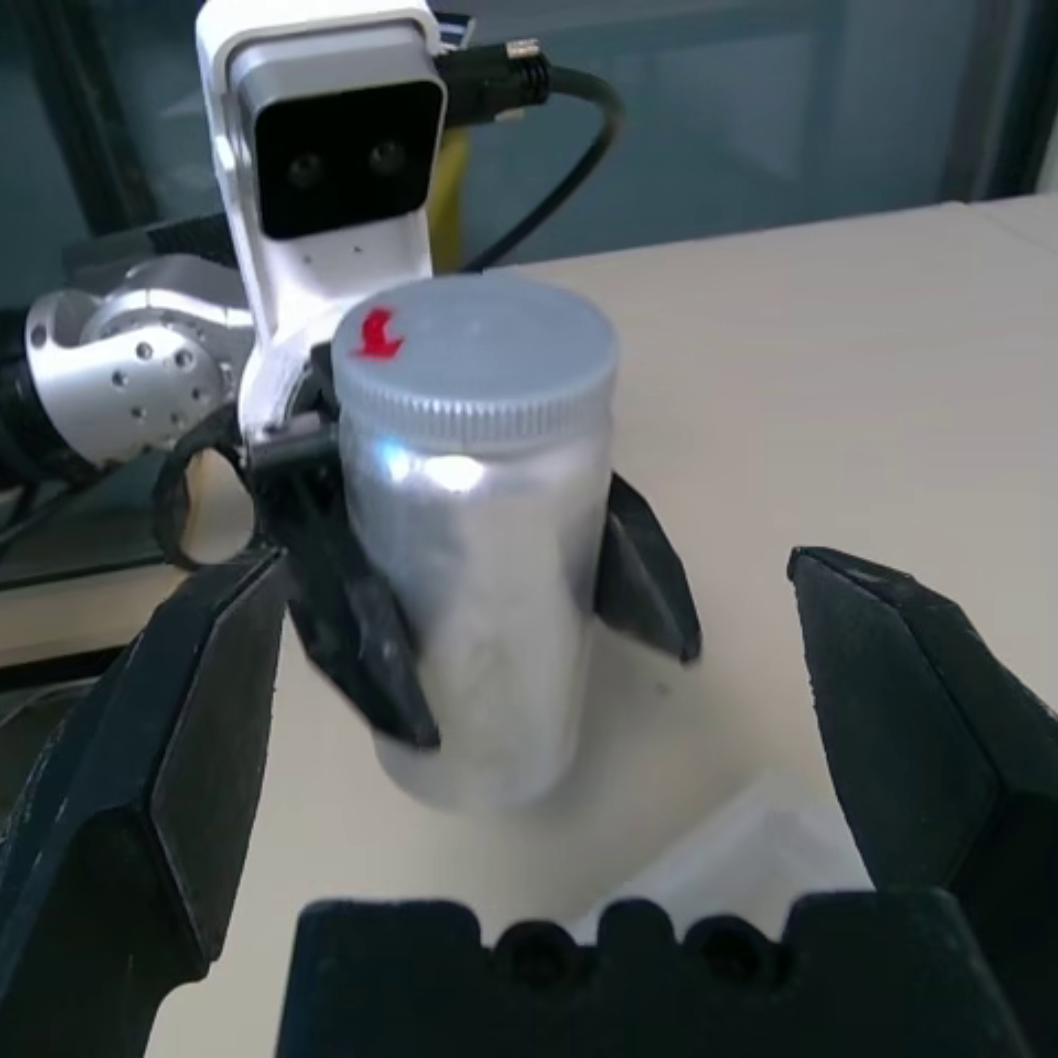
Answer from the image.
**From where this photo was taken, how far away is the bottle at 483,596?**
Approx. 0.168 metres

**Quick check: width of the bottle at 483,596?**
Approx. 0.049 metres

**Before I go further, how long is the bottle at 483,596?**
Approx. 0.118 metres

